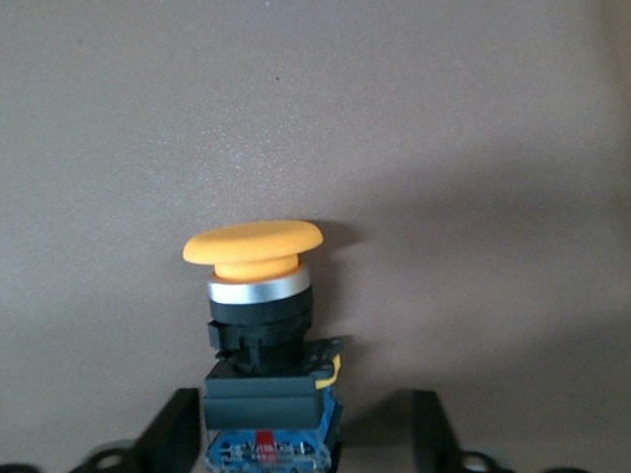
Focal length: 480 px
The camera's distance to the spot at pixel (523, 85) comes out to 13.8 cm.
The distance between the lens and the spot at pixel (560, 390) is 14.5 cm.
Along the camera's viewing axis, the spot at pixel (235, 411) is 13.4 cm out.
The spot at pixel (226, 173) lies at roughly 15.8 cm from the camera.
